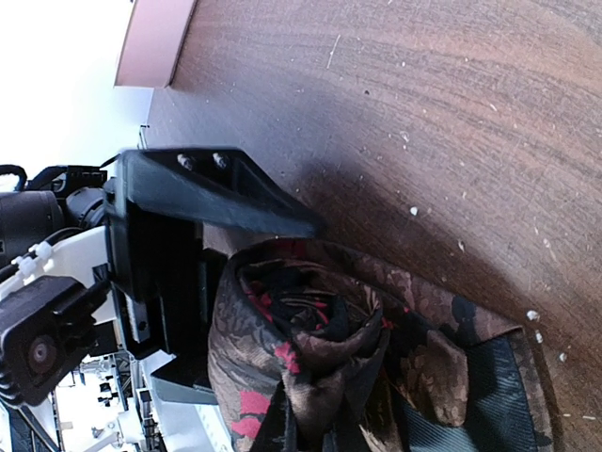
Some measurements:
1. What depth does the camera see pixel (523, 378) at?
7.1cm
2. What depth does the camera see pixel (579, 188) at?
6.4cm
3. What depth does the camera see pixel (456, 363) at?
8.4cm
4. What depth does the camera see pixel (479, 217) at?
9.1cm
